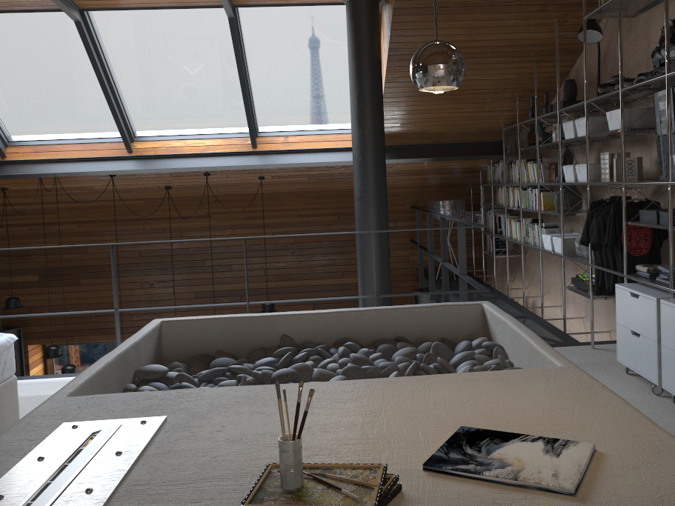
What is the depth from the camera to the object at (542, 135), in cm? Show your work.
Edges: (527, 135), (552, 134)
True size across the view: about 23.3 cm
Apparent size = sqrt((552 - 527)^2 + (135 - 134)^2) = 25 px
Focal length: about 660 px
Depth = focal length * true size / apparent size = 660 * 23.3 / 25 = 615.1 cm
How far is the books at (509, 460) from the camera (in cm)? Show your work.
Edges: (441, 445), (586, 469)
True size across the view: about 35.1 cm
Apparent size = sqrt((586 - 441)^2 + (469 - 445)^2) = 147 px
Depth = focal length * true size / apparent size = 660 * 35.1 / 147 = 157.6 cm
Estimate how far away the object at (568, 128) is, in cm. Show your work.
Edges: (566, 114), (570, 139)
True size across the view: about 20.2 cm
Apparent size = sqrt((570 - 566)^2 + (139 - 114)^2) = 25 px
Depth = focal length * true size / apparent size = 660 * 20.2 / 25 = 533.3 cm
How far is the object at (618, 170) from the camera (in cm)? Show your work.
Edges: (616, 154), (618, 181)
True size across the view: about 17.7 cm
Apparent size = sqrt((618 - 616)^2 + (181 - 154)^2) = 27 px
Depth = focal length * true size / apparent size = 660 * 17.7 / 27 = 432.7 cm
